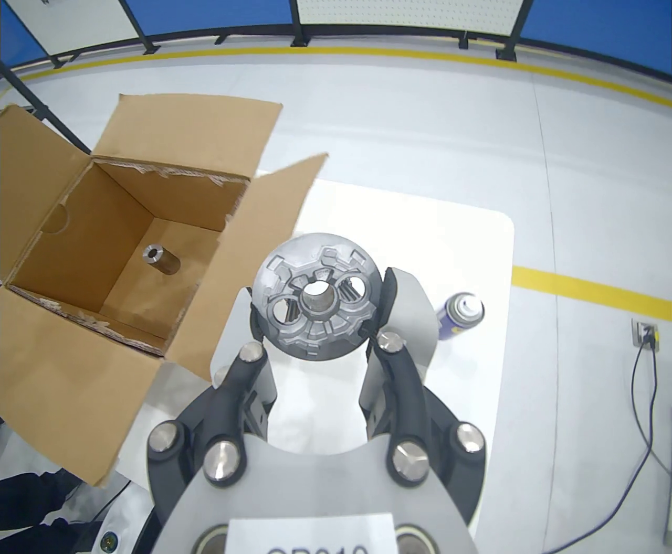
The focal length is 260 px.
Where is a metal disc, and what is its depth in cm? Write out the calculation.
Position in the image: (316, 301)
Endpoints: (296, 357), (333, 235)
Apparent size = √((333 - 296)² + (357 - 235)²) = 127 px
Real size ≈ 5.4 cm
Depth = focal length × real size / apparent size = 260 × 5.4 / 127 = 11.1 cm
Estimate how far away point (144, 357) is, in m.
0.24
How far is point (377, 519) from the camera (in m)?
0.05
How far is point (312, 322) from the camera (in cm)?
10.5
